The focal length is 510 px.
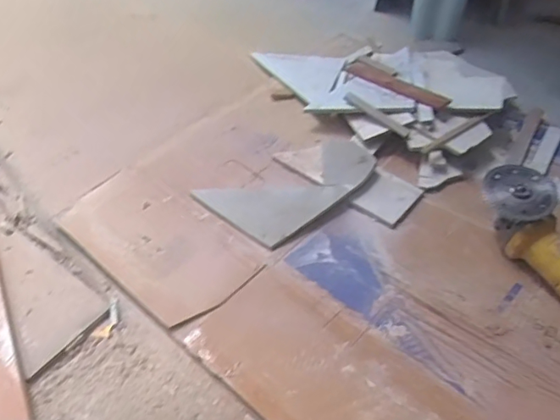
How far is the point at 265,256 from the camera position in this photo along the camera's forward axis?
77.4 cm

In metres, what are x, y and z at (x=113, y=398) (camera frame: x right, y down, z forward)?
(-0.215, 0.244, 0.647)

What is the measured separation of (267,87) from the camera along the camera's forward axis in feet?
3.415

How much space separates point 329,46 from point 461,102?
1.025 ft

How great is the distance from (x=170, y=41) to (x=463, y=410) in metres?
0.907

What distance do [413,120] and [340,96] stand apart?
0.463 feet

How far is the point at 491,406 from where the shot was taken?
0.628 meters

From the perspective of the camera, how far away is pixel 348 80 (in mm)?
1011

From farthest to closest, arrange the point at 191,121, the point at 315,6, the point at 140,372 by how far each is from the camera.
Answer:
the point at 315,6 → the point at 191,121 → the point at 140,372

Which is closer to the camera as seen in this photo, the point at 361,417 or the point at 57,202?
the point at 361,417

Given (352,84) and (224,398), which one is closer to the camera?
(224,398)

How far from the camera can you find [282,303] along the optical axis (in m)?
0.732

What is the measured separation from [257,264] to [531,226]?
39.9 centimetres

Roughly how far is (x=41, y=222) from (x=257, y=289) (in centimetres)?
40.3

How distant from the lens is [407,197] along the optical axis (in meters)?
0.870

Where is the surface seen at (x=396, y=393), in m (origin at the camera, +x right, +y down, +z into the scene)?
(0.148, 0.233, 0.641)

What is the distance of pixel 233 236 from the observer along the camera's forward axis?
798mm

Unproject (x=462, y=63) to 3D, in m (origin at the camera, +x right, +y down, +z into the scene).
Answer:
(0.368, -0.293, 1.062)

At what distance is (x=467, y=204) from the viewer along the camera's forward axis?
33.62 inches

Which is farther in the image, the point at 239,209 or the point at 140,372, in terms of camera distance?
the point at 239,209

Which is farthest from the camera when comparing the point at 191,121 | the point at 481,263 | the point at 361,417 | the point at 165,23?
the point at 165,23

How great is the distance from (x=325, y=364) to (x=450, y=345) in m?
0.170

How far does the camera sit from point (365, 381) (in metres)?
0.651
